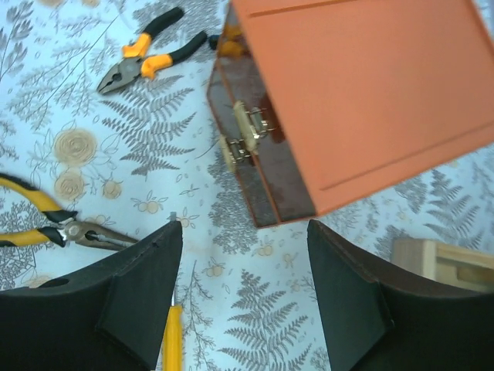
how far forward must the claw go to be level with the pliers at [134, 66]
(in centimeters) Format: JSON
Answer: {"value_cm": 22.8}
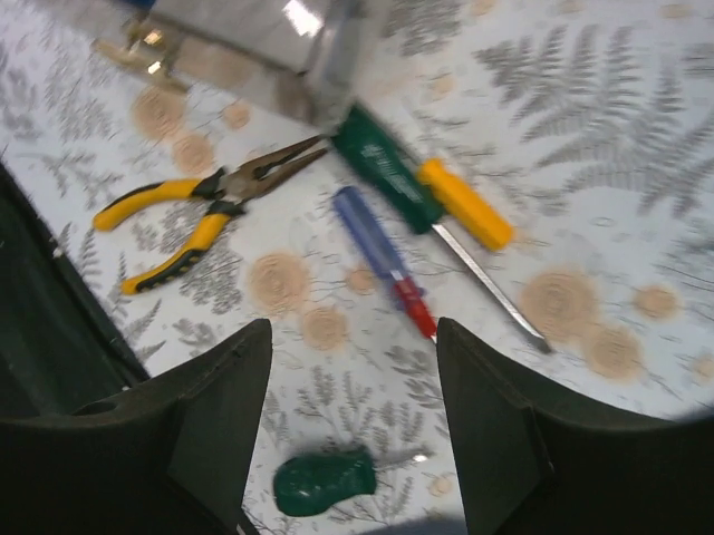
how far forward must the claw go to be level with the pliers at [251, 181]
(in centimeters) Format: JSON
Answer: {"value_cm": 14.1}
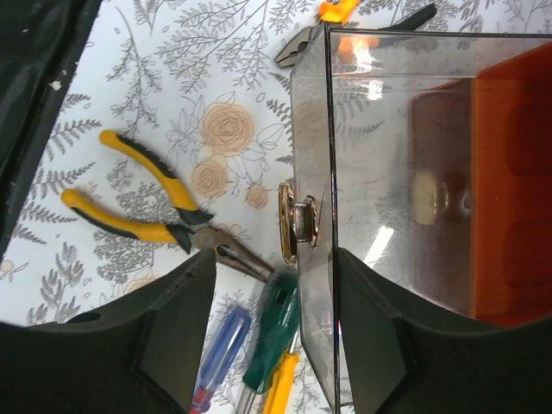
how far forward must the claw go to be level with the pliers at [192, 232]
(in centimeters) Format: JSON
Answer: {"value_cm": 7.0}
